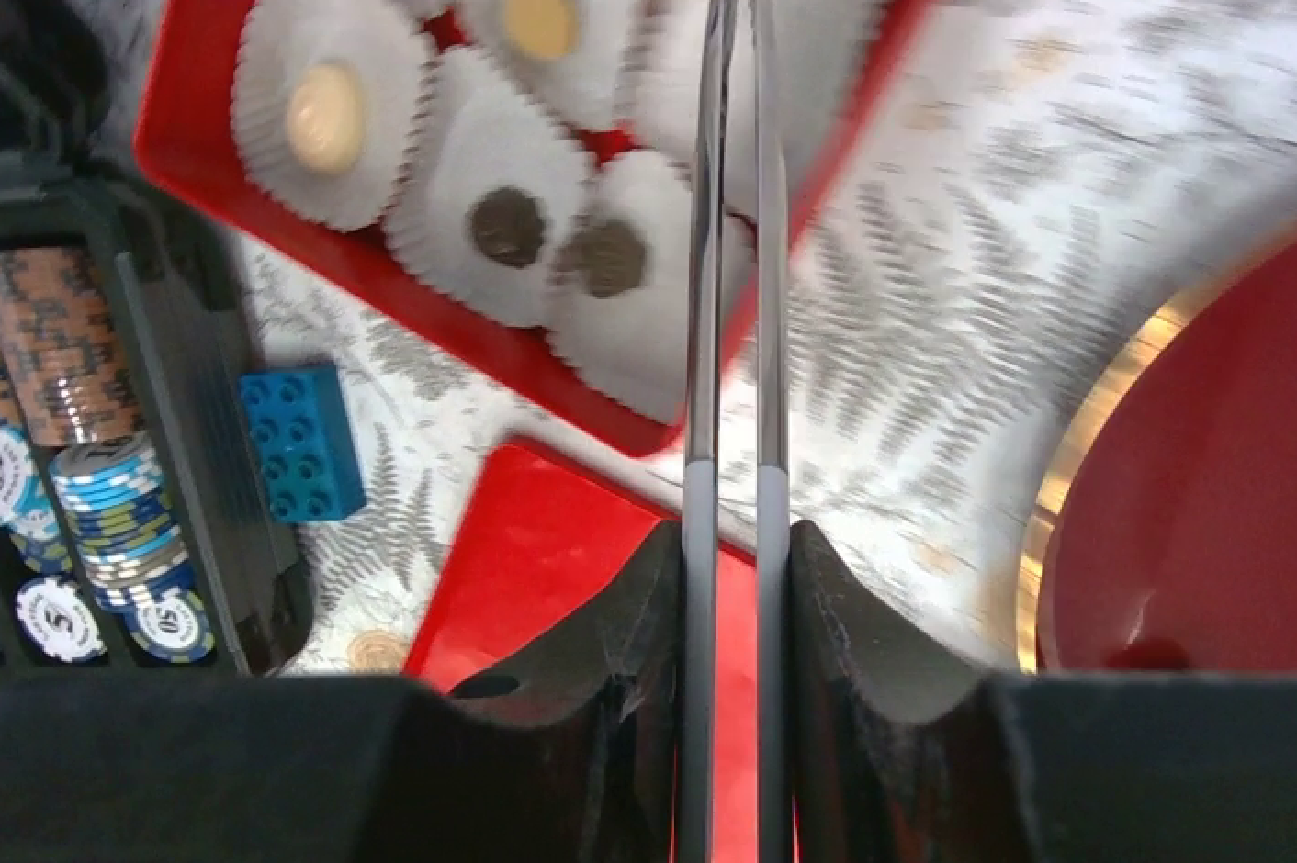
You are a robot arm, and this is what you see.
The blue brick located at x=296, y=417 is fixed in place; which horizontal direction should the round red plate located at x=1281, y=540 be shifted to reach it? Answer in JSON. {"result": "left"}
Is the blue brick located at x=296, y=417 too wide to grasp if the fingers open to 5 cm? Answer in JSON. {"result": false}
